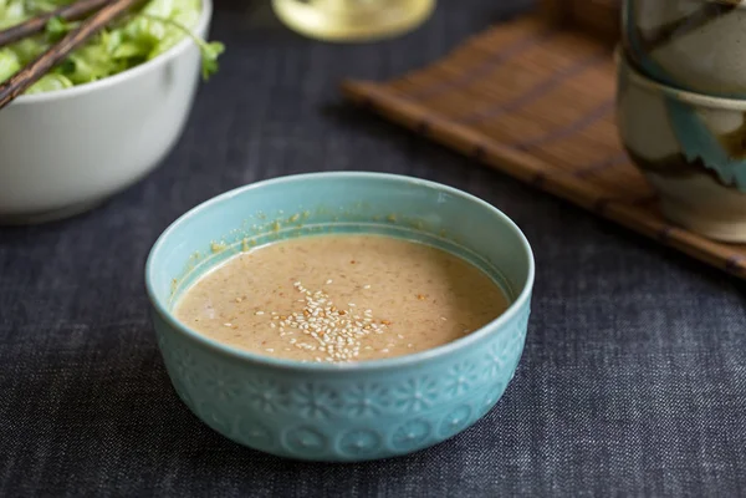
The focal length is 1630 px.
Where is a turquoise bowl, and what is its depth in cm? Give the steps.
Location: (340, 390)
Opposite edges: (157, 323), (526, 319)
Span in pixels = √((526 - 157)² + (323 - 319)²) = 369 px
Physical span ≈ 11.3 cm
Distance = focal length · physical span / span in pixels = 1630 · 11.3 / 369 = 49.9 cm
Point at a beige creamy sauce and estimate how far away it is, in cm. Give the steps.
Location: (342, 298)
Opposite edges: (178, 303), (504, 295)
Span in pixels = √((504 - 178)² + (303 - 295)²) = 326 px
Physical span ≈ 11.0 cm
Distance = focal length · physical span / span in pixels = 1630 · 11.0 / 326 = 55.0 cm
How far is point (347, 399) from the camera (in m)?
0.481
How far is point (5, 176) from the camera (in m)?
0.622
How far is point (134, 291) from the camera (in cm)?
62.4
